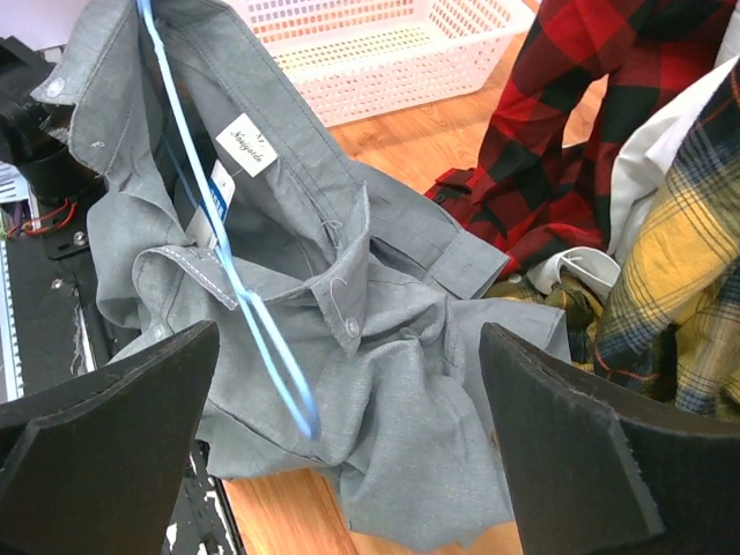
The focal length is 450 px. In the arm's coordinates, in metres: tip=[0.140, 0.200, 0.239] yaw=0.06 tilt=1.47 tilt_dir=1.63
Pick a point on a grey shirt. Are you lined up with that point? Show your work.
Grey shirt: at (345, 300)
Going straight down, the gripper lands at: (348, 435)
Gap right in the image: about -0.003 m
Gap up in the image: about 0.059 m
Image right, in the arm's axes = (cos(yaw), sin(yaw)) = (cos(0.06), sin(0.06)) = (0.998, 0.060)
Image up, in the arm's axes = (-sin(yaw), cos(yaw)) = (-0.060, 0.998)
Move = gap right * image right + gap up * image up = -0.003 * (0.998, 0.060) + 0.059 * (-0.060, 0.998) = (-0.007, 0.059) m
Goal = tip + move = (0.140, 0.200) + (-0.007, 0.059) = (0.133, 0.259) m
Length of the move = sqrt((-0.007)^2 + 0.059^2) = 0.059 m
Lined up (within 0.02 m)? 0.059 >= 0.02, so no
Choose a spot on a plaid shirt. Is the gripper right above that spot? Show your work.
Plaid shirt: at (533, 199)
Going straight down, the gripper lands at: (348, 435)
Gap right in the image: about 0.167 m
Gap up in the image: about 0.226 m
Image right, in the arm's axes = (cos(yaw), sin(yaw)) = (cos(0.06), sin(0.06)) = (0.998, 0.060)
Image up, in the arm's axes = (-sin(yaw), cos(yaw)) = (-0.060, 0.998)
Move = gap right * image right + gap up * image up = 0.167 * (0.998, 0.060) + 0.226 * (-0.060, 0.998) = (0.153, 0.236) m
Goal = tip + move = (0.140, 0.200) + (0.153, 0.236) = (0.293, 0.436) m
Length of the move = sqrt(0.153^2 + 0.236^2) = 0.281 m
Lined up (within 0.02 m)? 0.281 >= 0.02, so no
